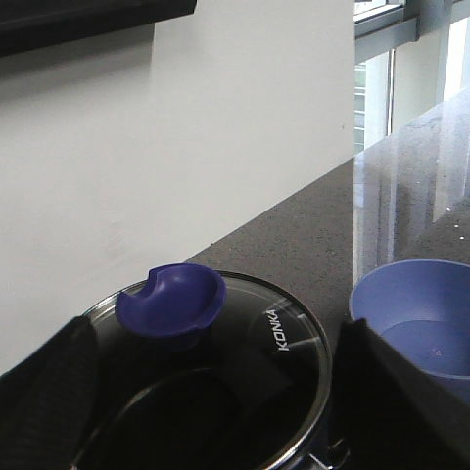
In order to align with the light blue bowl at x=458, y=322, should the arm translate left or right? Right.
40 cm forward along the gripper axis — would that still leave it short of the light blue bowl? Nope.
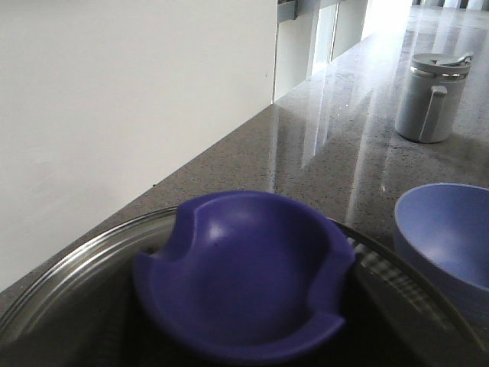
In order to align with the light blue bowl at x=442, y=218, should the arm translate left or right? Right.
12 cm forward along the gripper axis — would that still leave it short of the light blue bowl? Yep.
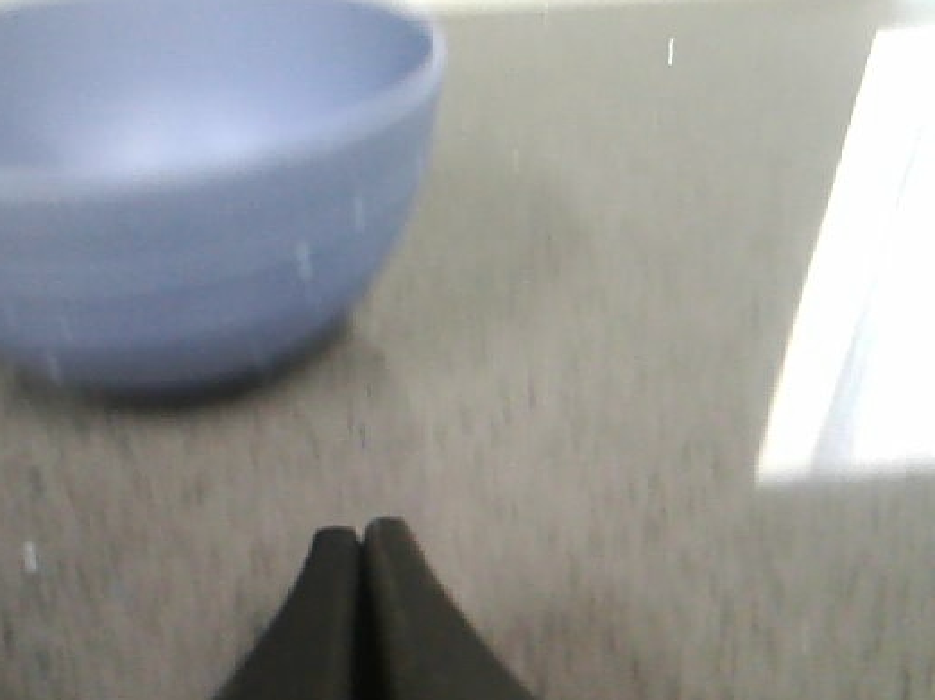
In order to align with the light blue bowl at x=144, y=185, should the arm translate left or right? Left.
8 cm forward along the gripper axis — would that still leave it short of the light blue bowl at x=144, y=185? Nope.
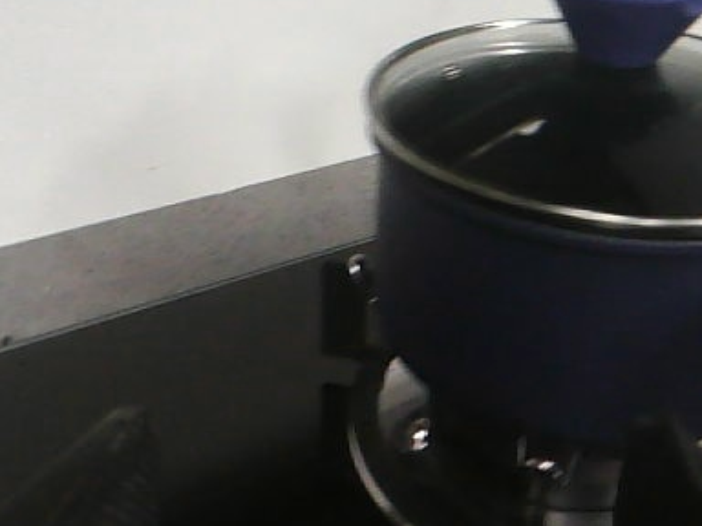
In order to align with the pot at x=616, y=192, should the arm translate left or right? Right.
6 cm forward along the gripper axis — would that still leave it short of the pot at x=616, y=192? Yep.
